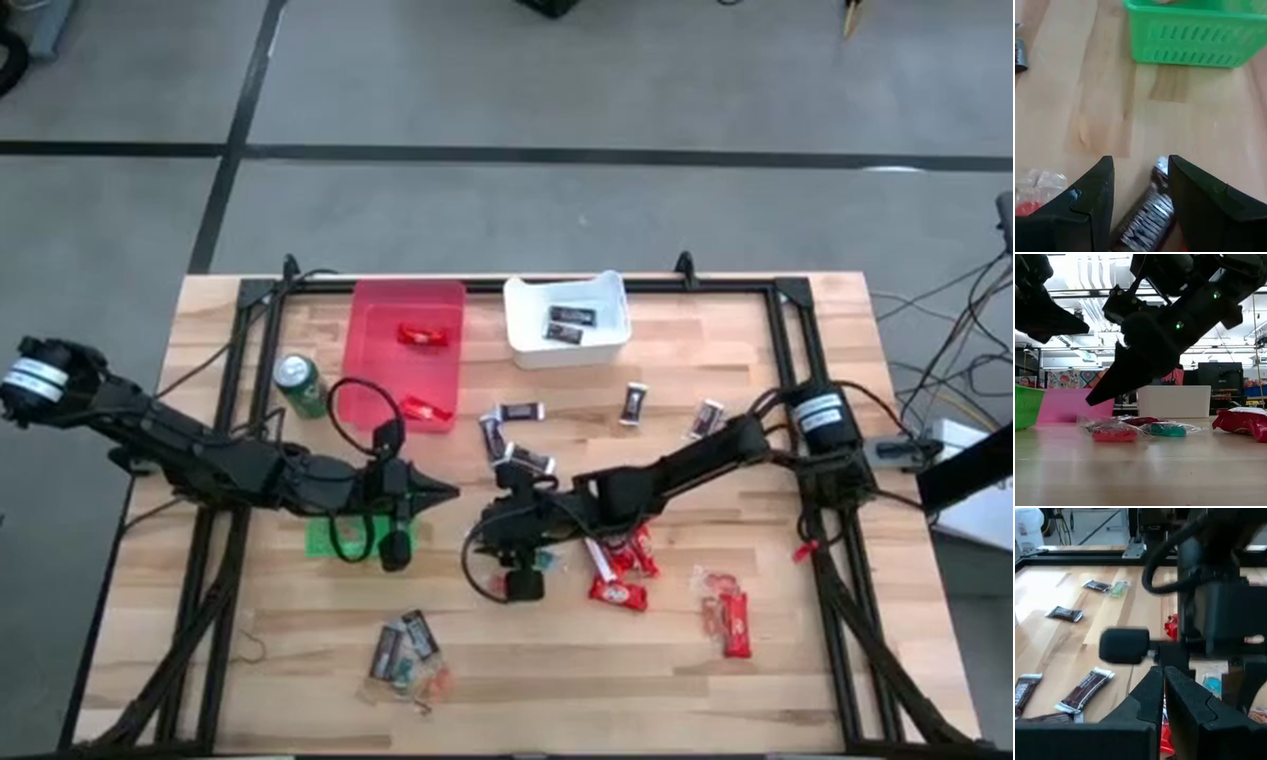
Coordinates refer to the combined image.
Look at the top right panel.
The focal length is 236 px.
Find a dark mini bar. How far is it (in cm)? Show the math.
Position in the image: (1147, 212)
Edge pixels: (1131, 206), (1170, 231)
Apparent span = √((1170 - 1131)² + (231 - 206)²) = 46 px
Actual span ≈ 2.4 cm
Depth = focal length · actual span / apparent span = 236 · 2.4 / 46 = 12.3 cm
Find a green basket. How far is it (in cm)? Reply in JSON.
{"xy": [1212, 29], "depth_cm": 15.0}
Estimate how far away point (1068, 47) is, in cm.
19.5
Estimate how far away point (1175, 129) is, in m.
0.163
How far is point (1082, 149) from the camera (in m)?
0.151
